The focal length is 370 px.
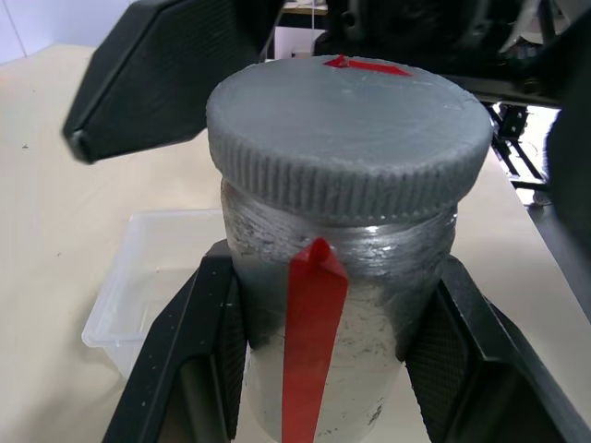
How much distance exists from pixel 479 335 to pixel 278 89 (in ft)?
0.178

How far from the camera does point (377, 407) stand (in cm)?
8.6

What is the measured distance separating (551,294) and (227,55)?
0.279m

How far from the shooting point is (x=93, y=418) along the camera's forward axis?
0.183 metres

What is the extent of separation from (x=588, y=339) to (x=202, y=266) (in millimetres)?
263

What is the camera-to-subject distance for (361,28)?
3.87 inches

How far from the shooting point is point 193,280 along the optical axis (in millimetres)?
71

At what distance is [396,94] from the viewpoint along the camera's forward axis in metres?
0.065

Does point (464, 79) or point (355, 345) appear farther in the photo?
point (464, 79)

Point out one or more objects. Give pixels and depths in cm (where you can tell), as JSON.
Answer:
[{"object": "clear plastic box", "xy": [158, 277]}, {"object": "jar", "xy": [388, 277], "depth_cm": 5.9}]

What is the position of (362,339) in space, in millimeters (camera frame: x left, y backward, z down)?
(-12, -65, 21)

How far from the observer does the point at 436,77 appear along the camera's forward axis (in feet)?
0.238

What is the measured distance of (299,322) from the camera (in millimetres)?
63

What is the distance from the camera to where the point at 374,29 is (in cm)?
9.9

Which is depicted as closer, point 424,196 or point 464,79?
point 424,196

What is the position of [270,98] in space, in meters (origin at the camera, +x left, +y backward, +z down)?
(0.004, -0.062, -0.021)

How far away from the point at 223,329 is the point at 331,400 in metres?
0.032
